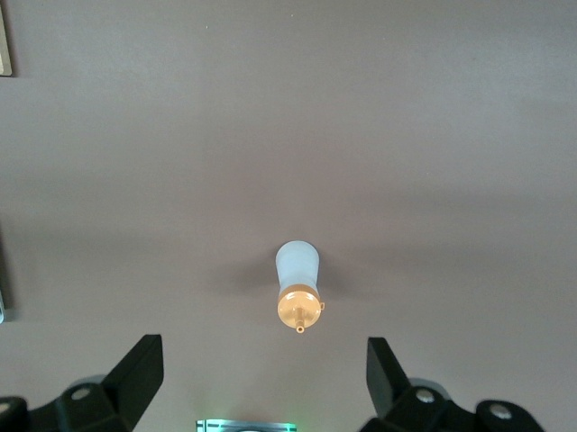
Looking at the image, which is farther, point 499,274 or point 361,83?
point 499,274

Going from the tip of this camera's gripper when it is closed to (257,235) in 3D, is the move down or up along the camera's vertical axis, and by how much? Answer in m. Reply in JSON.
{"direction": "up", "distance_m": 0.031}

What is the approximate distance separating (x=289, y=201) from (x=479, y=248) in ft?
1.055

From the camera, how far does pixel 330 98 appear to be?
0.504m

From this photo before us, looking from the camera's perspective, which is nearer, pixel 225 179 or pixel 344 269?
pixel 225 179

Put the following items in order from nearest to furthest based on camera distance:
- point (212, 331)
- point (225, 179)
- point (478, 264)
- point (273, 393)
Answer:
point (225, 179), point (478, 264), point (212, 331), point (273, 393)

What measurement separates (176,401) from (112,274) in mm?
280

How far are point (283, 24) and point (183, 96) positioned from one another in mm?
173

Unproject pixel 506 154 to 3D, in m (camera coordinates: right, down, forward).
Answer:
(0.328, -0.096, 0.526)

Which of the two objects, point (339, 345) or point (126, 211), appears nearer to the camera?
point (126, 211)

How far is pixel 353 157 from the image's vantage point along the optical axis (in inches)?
20.80

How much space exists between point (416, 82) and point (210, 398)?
654 mm

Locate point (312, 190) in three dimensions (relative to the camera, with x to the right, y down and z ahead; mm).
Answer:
(34, -42, 543)

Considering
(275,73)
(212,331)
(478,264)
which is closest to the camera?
(275,73)

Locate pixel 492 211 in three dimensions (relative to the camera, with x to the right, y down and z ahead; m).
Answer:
(0.322, -0.010, 0.552)

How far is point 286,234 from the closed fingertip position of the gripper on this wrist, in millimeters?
401

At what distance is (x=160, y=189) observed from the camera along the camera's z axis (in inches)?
21.36

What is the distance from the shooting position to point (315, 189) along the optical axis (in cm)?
54.2

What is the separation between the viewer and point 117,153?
527mm

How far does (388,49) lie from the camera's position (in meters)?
0.485

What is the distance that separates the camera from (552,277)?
1.920 feet

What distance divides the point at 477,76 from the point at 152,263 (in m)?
0.575

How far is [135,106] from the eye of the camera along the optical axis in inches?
19.97

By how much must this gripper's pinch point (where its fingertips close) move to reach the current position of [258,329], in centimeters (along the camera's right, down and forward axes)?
(-4.6, 13.9, 45.1)

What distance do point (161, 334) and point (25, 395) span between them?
0.997ft

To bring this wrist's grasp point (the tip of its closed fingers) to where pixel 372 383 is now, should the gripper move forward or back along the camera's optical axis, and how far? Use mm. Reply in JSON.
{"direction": "back", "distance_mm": 27}

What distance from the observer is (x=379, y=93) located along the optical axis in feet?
1.646
